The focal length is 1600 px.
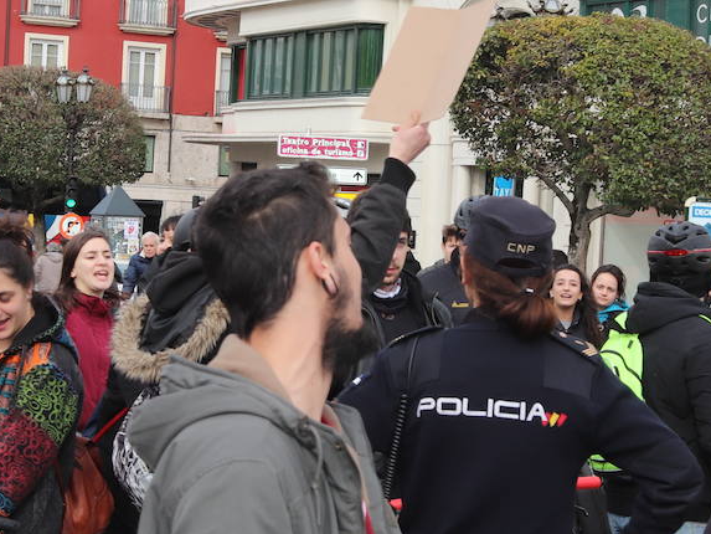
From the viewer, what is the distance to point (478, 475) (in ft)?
13.3

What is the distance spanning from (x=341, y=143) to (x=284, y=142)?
802mm

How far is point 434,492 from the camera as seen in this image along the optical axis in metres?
4.12

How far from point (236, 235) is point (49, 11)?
2337 inches

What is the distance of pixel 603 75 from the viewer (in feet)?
75.5

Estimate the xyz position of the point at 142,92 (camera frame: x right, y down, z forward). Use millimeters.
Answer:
(-8198, -6695, 61050)

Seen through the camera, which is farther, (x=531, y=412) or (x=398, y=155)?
(x=398, y=155)

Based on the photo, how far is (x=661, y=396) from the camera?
20.3 feet

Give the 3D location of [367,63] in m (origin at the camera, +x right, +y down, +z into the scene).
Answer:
(0.27, -4.56, 35.92)

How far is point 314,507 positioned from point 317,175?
620 mm

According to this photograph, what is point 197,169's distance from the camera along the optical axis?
202 ft

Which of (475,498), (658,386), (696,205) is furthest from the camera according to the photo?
(696,205)

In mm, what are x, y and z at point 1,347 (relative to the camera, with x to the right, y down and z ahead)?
(-1117, 253, 5012)

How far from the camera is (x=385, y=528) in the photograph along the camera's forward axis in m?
2.53

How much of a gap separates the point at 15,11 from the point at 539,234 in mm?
57760

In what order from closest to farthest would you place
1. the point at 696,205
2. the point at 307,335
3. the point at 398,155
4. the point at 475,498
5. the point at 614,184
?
the point at 307,335 → the point at 475,498 → the point at 398,155 → the point at 696,205 → the point at 614,184

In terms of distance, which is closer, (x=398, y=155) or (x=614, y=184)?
(x=398, y=155)

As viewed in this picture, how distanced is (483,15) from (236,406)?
9.03 feet

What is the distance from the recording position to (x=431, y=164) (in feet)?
114

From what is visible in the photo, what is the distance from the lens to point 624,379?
6.75m

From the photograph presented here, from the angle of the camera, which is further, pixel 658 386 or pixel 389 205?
pixel 658 386

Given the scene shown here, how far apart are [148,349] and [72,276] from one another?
2267 millimetres

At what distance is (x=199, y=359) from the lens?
451cm
